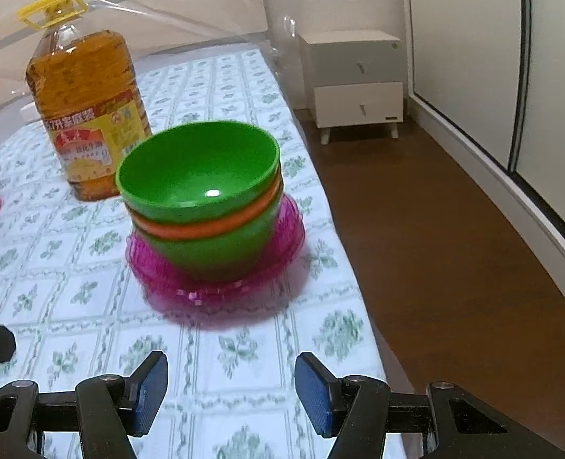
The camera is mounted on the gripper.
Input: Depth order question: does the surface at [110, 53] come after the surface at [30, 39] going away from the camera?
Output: no
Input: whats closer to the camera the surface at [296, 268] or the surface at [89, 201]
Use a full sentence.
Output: When the surface at [296, 268] and the surface at [89, 201] are compared by distance to the camera, the closer is the surface at [296, 268].
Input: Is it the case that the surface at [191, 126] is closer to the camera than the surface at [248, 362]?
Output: no
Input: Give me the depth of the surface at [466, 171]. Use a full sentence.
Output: The image puts the surface at [466, 171] at a depth of 150.0cm.
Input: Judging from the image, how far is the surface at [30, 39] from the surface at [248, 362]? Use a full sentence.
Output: The surface at [30, 39] and the surface at [248, 362] sit about 198.9cm from each other.
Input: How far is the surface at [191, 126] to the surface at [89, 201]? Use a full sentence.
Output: Measured point to point, the surface at [191, 126] and the surface at [89, 201] are 30.5cm apart.
